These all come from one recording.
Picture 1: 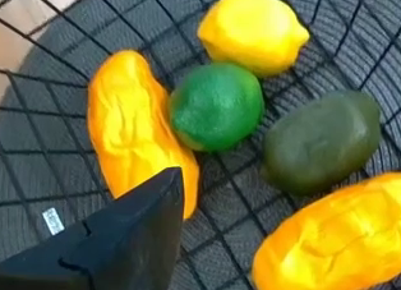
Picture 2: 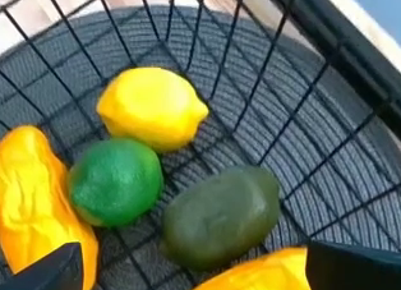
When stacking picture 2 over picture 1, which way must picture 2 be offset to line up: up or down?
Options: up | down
up
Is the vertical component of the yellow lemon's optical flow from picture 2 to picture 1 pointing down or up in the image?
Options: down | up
up
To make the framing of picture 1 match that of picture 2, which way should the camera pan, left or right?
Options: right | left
right
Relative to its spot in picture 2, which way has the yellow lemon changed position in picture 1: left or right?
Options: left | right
right
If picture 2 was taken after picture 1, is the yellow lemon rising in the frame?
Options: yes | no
no
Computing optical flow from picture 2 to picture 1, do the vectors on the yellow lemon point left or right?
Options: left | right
right
